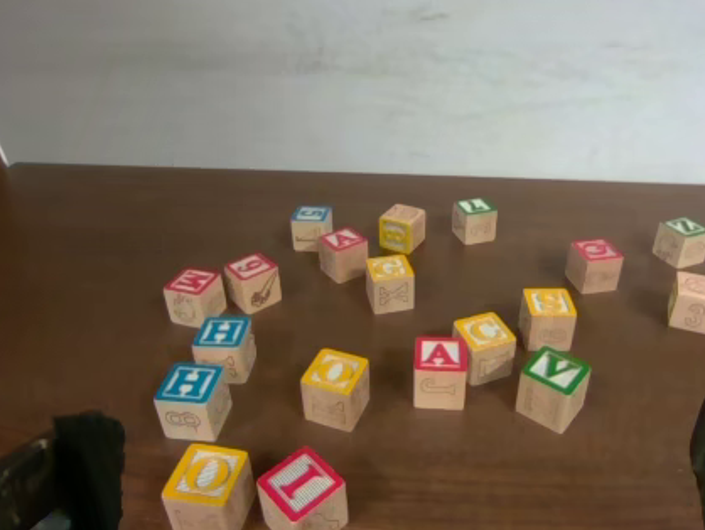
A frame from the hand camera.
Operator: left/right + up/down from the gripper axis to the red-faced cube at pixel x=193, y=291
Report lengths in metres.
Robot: Left by 0.137 m / down by 0.125 m
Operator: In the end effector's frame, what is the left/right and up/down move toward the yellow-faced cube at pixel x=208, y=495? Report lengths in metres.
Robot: Left by 0.080 m / down by 0.133 m
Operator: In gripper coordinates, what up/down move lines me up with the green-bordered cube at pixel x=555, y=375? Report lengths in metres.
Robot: Down by 0.127 m
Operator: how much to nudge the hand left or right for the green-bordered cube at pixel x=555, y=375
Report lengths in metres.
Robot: Right by 0.092 m
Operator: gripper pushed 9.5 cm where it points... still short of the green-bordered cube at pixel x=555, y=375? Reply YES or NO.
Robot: YES
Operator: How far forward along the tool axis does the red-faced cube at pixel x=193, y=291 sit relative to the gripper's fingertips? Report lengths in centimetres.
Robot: 25.6 cm
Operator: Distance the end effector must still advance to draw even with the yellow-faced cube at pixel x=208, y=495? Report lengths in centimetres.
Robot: 9.6 cm
